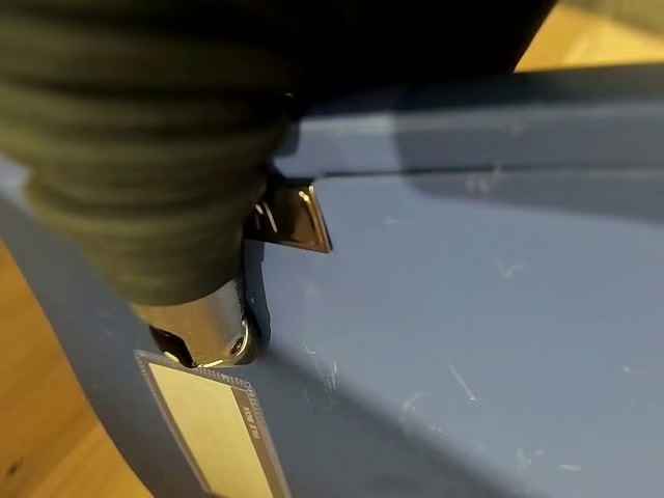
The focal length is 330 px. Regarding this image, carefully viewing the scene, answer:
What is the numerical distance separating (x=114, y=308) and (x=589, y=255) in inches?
5.66

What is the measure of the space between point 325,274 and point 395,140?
0.037 metres

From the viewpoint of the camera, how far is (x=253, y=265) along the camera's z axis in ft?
0.310

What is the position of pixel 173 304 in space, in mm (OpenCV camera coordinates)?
(-36, 10, 84)

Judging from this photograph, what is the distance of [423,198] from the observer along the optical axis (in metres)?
0.071

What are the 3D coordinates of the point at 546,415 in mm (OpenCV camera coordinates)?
(56, 37, 80)

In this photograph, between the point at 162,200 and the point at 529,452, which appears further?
the point at 529,452

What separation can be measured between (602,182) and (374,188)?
0.129 feet

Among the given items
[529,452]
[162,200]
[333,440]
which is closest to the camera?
[162,200]

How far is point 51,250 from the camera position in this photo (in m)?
0.124

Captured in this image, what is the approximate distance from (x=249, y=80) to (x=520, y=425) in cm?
10.2

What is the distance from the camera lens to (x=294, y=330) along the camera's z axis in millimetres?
102

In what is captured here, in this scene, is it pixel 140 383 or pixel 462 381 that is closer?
pixel 462 381

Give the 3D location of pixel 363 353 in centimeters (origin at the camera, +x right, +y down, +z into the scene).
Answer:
(1.4, 2.6, 9.6)

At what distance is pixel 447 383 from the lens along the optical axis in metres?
0.088

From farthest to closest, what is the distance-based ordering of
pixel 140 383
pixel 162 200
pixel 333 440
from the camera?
pixel 140 383, pixel 333 440, pixel 162 200

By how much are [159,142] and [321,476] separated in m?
0.132

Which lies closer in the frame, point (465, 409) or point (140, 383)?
point (465, 409)

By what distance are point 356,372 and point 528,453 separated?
4.8 cm

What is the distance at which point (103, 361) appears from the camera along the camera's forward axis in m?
0.154

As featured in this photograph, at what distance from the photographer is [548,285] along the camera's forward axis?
68 mm

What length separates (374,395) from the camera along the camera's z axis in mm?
102

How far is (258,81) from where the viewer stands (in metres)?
0.064
